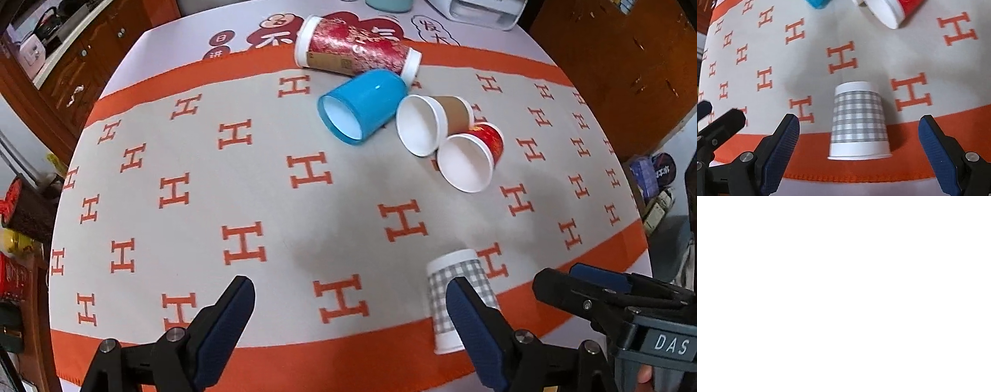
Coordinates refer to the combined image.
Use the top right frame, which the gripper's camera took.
To fit around the grey-checked paper cup at (858, 121), the fingers should spread 5.9 cm.
The distance between the lens and the grey-checked paper cup at (858, 121) is 19.8 cm.
